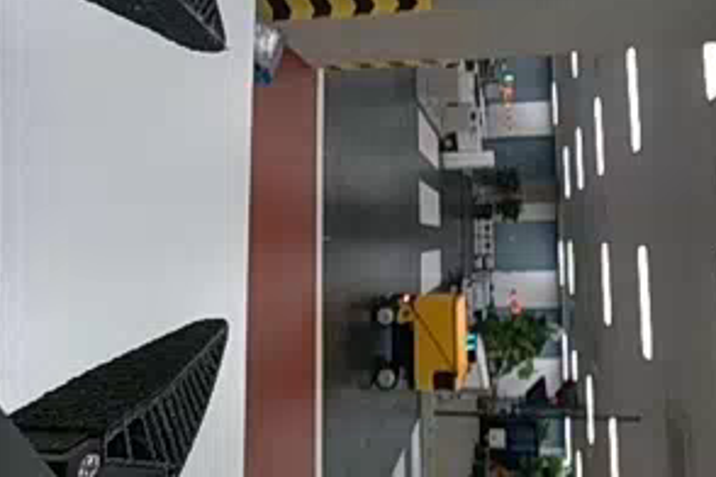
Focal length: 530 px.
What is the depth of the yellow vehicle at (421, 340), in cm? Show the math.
True size ≈ 73.9 cm
Opposite edges: (421, 295), (421, 390)
Size in pixels = 390 − 295 = 95 px
Depth = focal length × true size ÷ size in pixels = 530 × 73.9 ÷ 95 = 412.3 cm
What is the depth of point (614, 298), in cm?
806.5
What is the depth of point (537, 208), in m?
13.19
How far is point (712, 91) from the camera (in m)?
4.01
